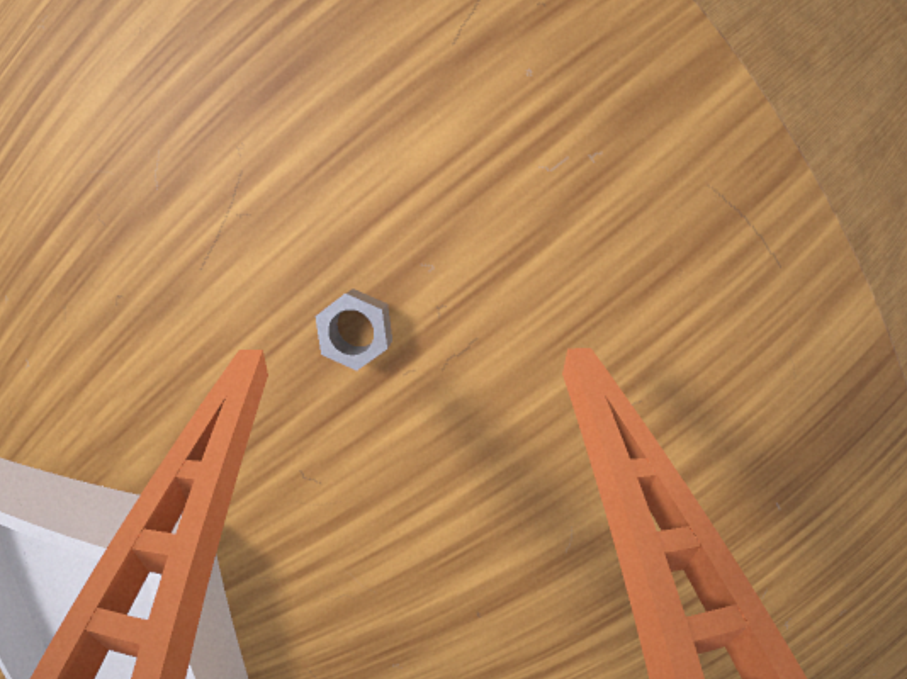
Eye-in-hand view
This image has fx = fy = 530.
Would a move to the left bring the gripper in line with the nut? Return a boolean. Answer: True
Q: how far are the fingertips from the tray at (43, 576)? Answer: 0.197 m
The point at (805, 238): lateral and vertical shift needed to align the TCP? Answer: Right: 0.104 m / up: 0.010 m
